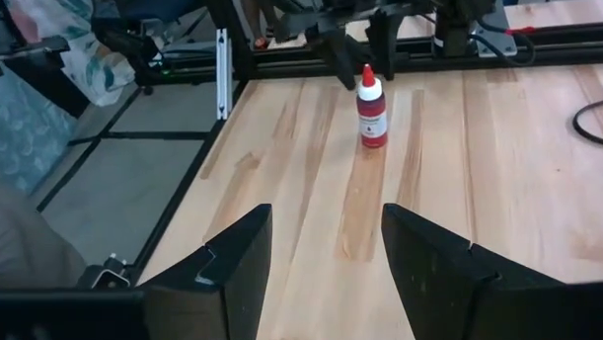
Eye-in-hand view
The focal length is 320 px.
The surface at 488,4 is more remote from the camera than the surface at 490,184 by 6.8 centimetres.
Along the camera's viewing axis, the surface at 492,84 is 46.0 centimetres out.
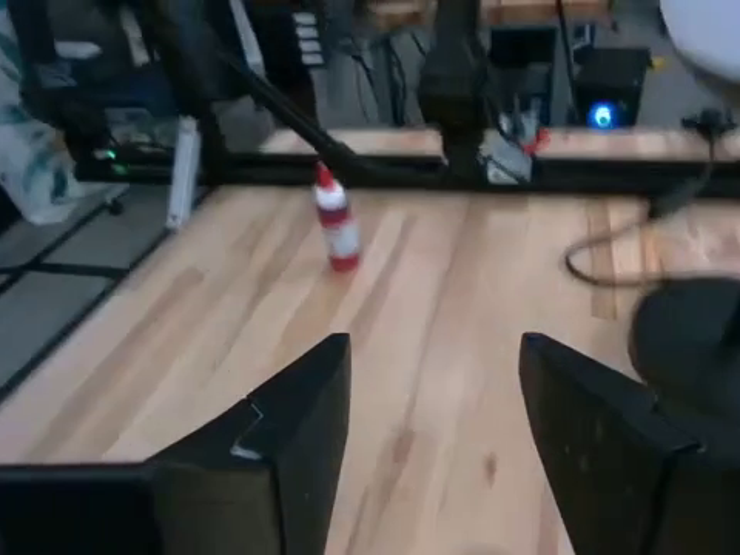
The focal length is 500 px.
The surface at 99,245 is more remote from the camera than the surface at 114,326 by 180.1 centimetres.
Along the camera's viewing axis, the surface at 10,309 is 206.5 centimetres out.
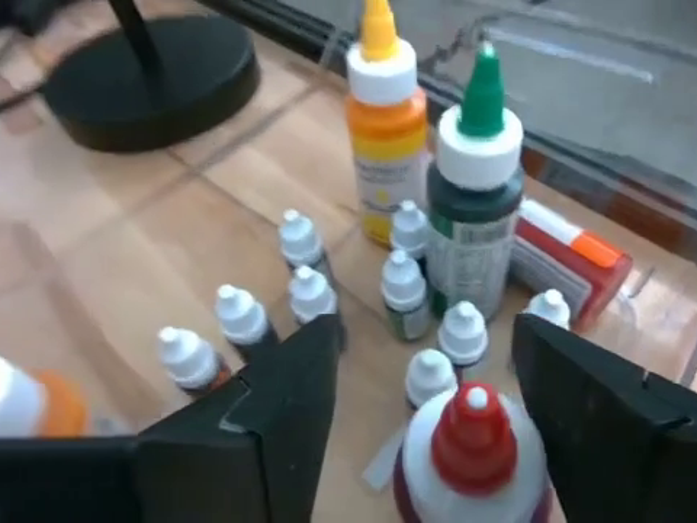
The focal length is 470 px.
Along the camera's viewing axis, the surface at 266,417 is 6.4 centimetres out.
